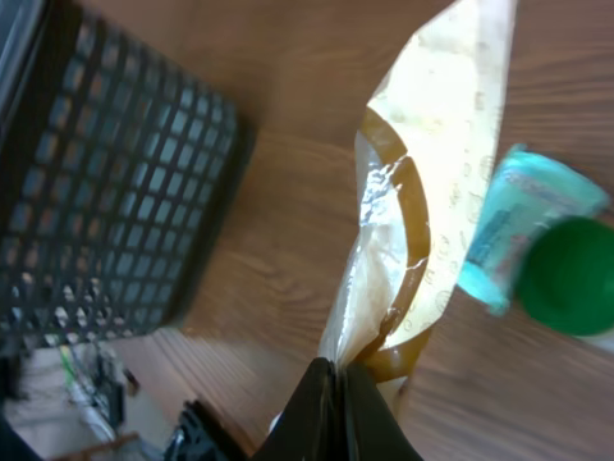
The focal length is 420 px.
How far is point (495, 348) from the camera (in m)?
0.329
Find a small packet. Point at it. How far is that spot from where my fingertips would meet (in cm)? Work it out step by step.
Where the fingertips would meet: at (342, 381), depth ≈ 9.5 cm
Small packet: at (541, 192), depth ≈ 31.0 cm
Forward = object depth − fingertip depth = 31.0 − 9.5 = 21.5 cm
Right of the fingertips ≈ 14.9 cm
Down from the fingertips ≈ -6.2 cm
Distance = √(forward² + right² + down²) = √(21.5² + 14.9² + (-6.2)²) = 26.9 cm
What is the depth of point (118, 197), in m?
0.460
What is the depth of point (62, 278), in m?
0.451
